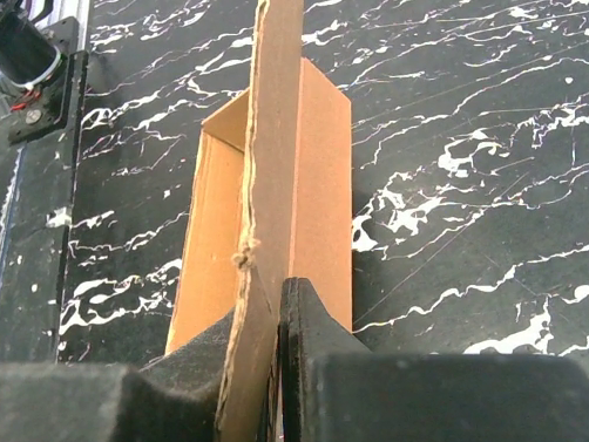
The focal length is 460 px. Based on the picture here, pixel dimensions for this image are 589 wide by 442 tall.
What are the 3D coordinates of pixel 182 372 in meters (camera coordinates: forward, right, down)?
(0.073, -0.018, 0.024)

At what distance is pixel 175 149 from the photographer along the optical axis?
0.415 metres

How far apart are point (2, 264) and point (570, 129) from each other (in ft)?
1.542

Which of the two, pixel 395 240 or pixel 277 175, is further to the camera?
pixel 395 240

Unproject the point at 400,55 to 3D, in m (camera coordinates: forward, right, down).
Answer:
(0.383, 0.088, -0.137)

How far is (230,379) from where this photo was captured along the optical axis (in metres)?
0.072

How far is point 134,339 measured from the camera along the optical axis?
0.328 m

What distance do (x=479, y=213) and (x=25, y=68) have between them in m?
0.494

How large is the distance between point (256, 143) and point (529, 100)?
0.280 meters

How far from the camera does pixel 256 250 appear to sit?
3.93 inches

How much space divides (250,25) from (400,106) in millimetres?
203

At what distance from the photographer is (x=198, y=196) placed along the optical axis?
30.1cm

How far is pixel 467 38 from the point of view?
14.55 inches

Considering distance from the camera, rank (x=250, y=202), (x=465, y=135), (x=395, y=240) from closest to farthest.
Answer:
(x=250, y=202), (x=395, y=240), (x=465, y=135)

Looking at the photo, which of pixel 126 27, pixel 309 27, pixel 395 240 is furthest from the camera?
pixel 126 27

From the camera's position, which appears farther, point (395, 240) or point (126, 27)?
point (126, 27)

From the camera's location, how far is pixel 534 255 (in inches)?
10.50

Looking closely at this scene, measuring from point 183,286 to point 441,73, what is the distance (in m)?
0.252

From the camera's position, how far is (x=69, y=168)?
0.458 m

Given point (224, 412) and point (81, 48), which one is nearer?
point (224, 412)

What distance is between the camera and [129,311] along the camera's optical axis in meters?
0.342

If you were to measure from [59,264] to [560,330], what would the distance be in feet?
1.239

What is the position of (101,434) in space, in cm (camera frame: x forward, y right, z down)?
(3.3, -1.4, 1.5)
